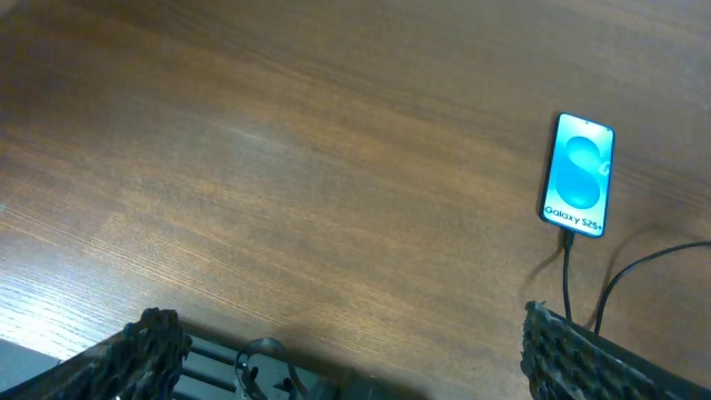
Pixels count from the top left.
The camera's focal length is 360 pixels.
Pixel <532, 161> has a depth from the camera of 451mm.
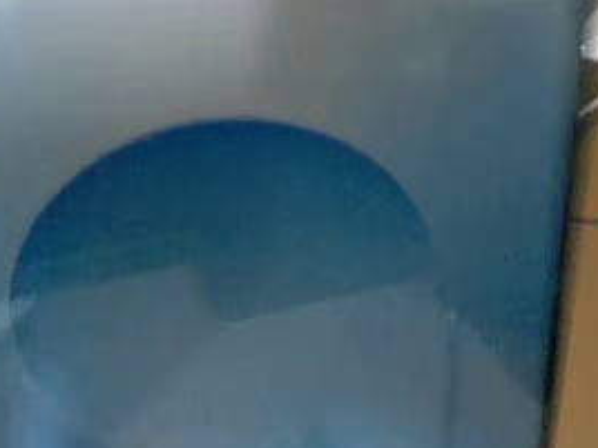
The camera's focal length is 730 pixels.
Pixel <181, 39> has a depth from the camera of 60mm.
